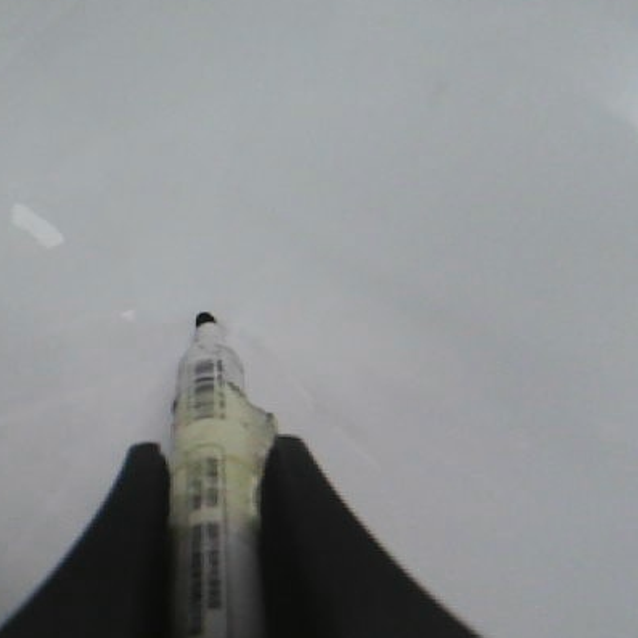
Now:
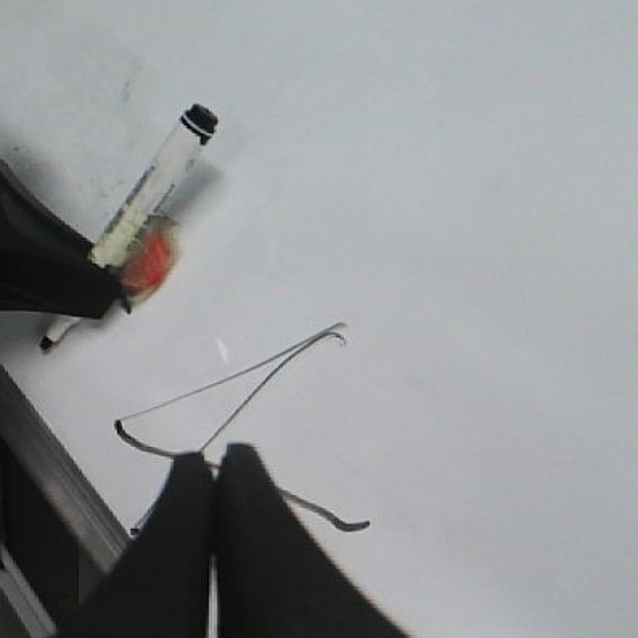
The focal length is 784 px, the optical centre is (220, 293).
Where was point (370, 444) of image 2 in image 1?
hidden
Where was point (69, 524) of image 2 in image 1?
out of view
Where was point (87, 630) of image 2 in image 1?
on the gripper
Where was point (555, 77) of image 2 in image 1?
out of view
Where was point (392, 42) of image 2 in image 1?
out of view
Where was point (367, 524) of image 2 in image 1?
hidden
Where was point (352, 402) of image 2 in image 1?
hidden
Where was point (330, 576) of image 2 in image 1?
on the gripper
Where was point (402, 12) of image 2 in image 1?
out of view
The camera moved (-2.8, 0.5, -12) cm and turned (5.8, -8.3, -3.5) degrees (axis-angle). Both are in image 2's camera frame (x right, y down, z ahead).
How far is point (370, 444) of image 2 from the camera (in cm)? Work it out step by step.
Same point in image 1: hidden, so can't triangulate
Estimated depth ≈ 29.8 cm
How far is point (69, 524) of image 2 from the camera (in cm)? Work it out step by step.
Same point in image 1: out of view, so can't triangulate
Estimated depth ≈ 33.9 cm
